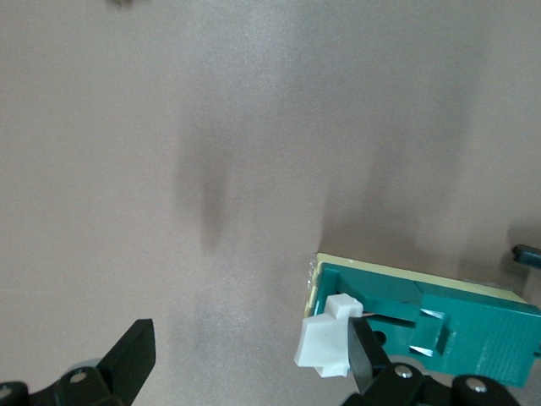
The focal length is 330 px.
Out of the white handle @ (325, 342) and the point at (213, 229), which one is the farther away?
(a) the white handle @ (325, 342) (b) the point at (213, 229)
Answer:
(b) the point at (213, 229)
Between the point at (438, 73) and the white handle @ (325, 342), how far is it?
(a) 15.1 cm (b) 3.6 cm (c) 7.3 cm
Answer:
(a) 15.1 cm
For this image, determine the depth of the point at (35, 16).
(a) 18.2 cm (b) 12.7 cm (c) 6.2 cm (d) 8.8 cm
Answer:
(a) 18.2 cm
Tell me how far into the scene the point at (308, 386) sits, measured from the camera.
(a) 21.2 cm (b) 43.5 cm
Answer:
(a) 21.2 cm
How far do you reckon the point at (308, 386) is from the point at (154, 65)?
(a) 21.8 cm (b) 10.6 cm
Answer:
(a) 21.8 cm
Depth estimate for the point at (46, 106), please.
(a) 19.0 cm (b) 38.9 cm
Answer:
(a) 19.0 cm
